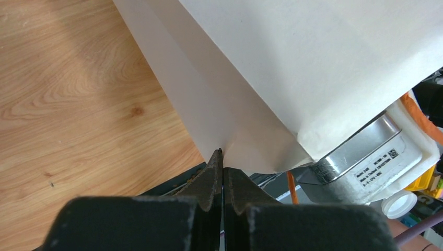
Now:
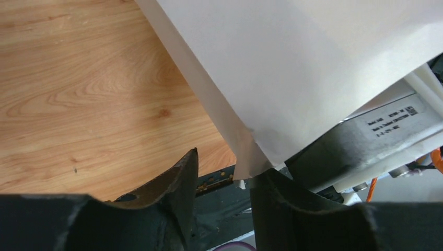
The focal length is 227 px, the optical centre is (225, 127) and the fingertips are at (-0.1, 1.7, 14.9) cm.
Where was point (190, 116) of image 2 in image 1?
[166, 111]
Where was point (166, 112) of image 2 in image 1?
[139, 110]
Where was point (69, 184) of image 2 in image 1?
[48, 199]
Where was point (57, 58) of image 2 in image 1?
[3, 68]
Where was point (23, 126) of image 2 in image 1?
out of view
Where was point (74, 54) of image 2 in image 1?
[21, 60]
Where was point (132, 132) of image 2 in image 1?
[106, 136]
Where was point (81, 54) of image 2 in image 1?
[29, 60]
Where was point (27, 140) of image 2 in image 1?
out of view
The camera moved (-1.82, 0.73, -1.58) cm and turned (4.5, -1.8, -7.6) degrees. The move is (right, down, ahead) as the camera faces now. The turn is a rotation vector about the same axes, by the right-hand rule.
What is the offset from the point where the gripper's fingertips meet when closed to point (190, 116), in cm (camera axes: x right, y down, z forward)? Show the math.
In image 1: (166, 111)
Lens distortion: small
Corrected for the turn = (166, 111) rotated by (-4.5, 1.8, 7.6) degrees = (175, 122)
Disparity in x = 175 - 190 = -15 px
Pixels from centre = 175 - 225 = -50 px
Depth = (focal length * move right - pixels from centre * move ahead) / disparity = (227 * (-1.82) - (-50) * (-1.58)) / (-15) = (-413.14 - 79) / (-15) = -492.14 / (-15) = 32.8 cm
Right of the camera = (x - centre x) * depth / focal length = (190 - 225) * 32.8 / 227 = -5.1 cm
Down from the camera = (y - centre y) * depth / focal length = (116 - 127) * 32.8 / 227 = -1.6 cm
Offset = (right, down, depth) - fingertips = (-5.1, -1.6, 32.8) - (-0.1, 1.7, 14.9) = (-5.0, -3.3, 17.9) cm
Between the fingers? no
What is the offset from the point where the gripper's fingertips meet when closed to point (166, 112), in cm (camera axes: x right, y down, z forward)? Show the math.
In image 1: (139, 110)
Lens distortion: small
Corrected for the turn = (139, 110) rotated by (-4.5, 1.8, 7.6) degrees = (149, 117)
Disparity in x = 149 - 166 = -17 px
Pixels from centre = 149 - 225 = -76 px
Depth = (focal length * move right - pixels from centre * move ahead) / disparity = (227 * (-1.82) - (-76) * (-1.58)) / (-17) = (-413.14 - 120.08) / (-17) = -533.22 / (-17) = 31.4 cm
Right of the camera = (x - centre x) * depth / focal length = (166 - 225) * 31.4 / 227 = -8.2 cm
Down from the camera = (y - centre y) * depth / focal length = (112 - 127) * 31.4 / 227 = -2.1 cm
Offset = (right, down, depth) - fingertips = (-8.2, -2.1, 31.4) - (-0.1, 1.7, 14.9) = (-8.1, -3.8, 16.5) cm
Between the fingers? no
